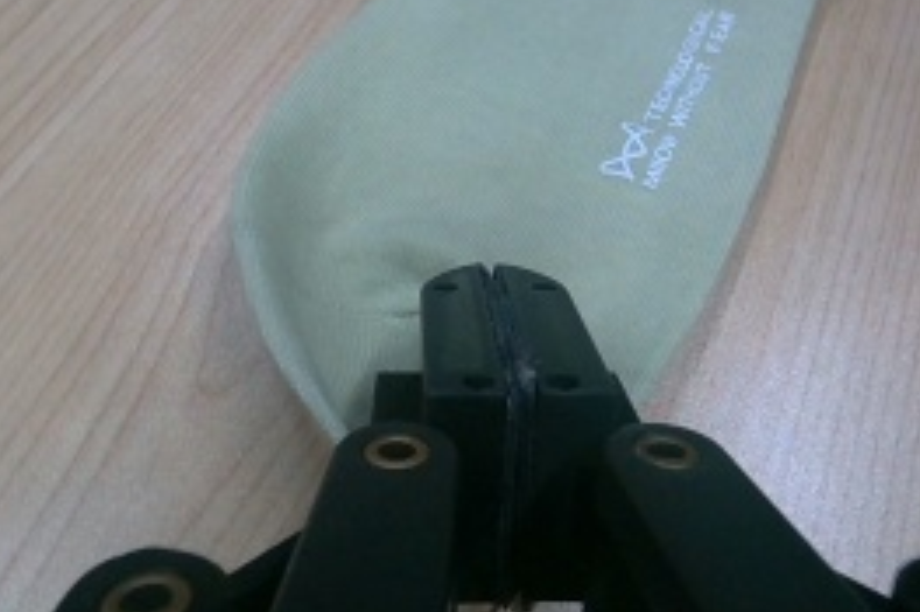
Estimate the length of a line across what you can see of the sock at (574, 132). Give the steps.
Physical size ~ 7.4 cm
Edge pixels: (357, 16), (739, 221)
Apparent size = sqrt((739 - 357)**2 + (221 - 16)**2) = 434 px
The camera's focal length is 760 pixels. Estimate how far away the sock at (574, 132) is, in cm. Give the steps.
Distance from the camera = focal length * physical size / apparent size = 760 * 7.4 / 434 = 13.0 cm
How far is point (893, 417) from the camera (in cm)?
11.0
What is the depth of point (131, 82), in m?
0.14
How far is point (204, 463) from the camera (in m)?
0.11
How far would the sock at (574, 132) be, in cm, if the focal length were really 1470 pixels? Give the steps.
Distance from the camera = focal length * physical size / apparent size = 1470 * 7.4 / 434 = 25.1 cm
